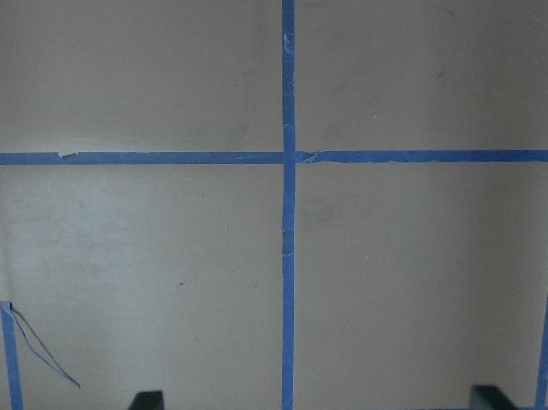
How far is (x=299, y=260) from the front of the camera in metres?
0.438

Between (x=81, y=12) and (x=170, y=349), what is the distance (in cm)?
29.3

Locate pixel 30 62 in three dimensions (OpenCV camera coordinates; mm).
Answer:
(-195, -115, 404)

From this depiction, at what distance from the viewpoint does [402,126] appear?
16.52 inches

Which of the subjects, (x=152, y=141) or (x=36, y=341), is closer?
(x=152, y=141)

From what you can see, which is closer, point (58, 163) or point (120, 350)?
point (58, 163)

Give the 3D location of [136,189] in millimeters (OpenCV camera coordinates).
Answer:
(-116, -13, 424)

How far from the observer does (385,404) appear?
0.464m

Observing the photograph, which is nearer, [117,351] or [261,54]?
[261,54]

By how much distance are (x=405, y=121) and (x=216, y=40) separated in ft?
0.554

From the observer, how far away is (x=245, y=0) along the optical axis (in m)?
0.400

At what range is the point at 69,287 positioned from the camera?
43.8cm

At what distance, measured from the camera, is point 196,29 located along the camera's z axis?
403 mm

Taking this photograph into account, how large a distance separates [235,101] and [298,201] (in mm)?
99

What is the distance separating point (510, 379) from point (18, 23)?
52.7 centimetres

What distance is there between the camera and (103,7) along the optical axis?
398 mm

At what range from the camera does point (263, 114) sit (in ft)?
1.363

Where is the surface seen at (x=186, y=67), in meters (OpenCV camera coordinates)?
(-0.071, -0.111, 0.408)

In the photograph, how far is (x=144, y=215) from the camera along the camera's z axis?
42.8 cm

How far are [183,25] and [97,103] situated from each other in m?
0.094
